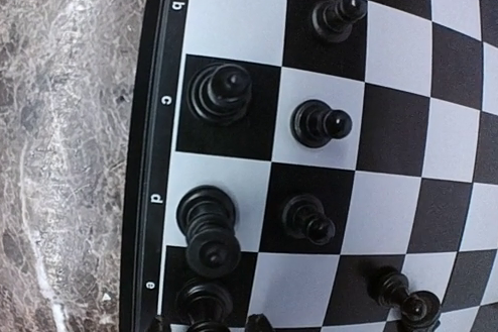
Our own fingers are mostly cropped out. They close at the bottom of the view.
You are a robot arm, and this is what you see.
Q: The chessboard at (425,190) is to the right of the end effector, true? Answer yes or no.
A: yes
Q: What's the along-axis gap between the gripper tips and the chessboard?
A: 3.9 centimeters
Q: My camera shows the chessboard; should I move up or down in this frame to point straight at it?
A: up
